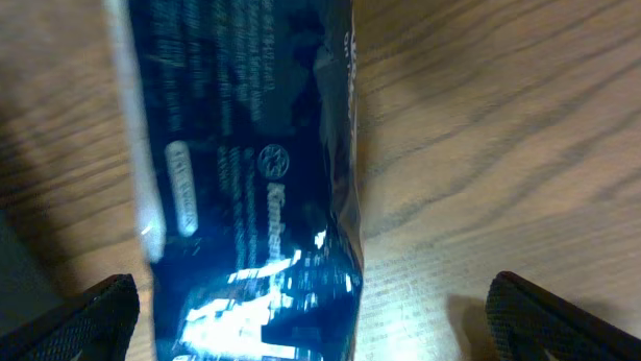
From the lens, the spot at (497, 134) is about 14.6 cm away.
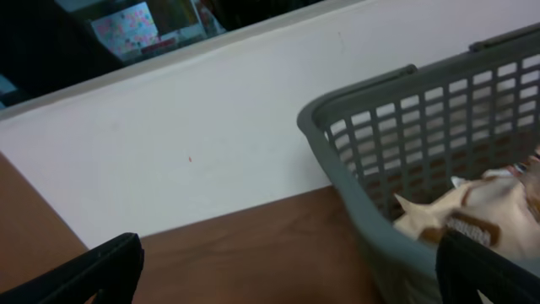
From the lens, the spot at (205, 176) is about 62.2 cm away.
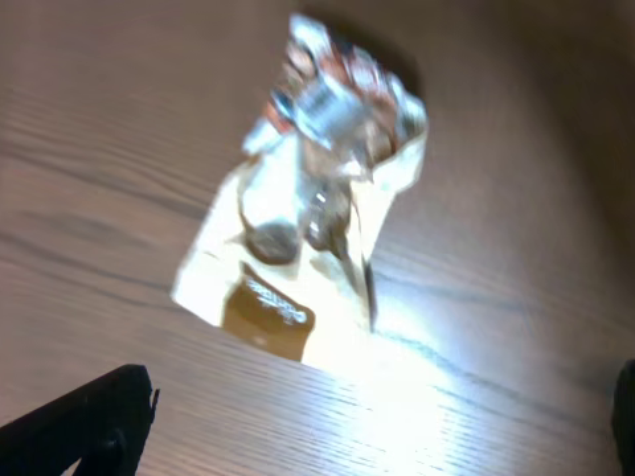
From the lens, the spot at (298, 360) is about 31.8 cm away.
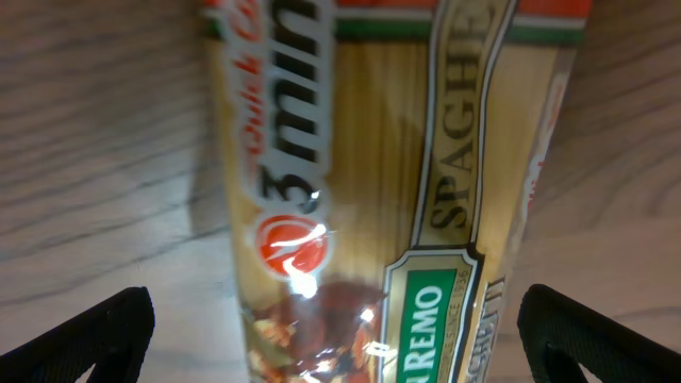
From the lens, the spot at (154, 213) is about 11.5 cm away.
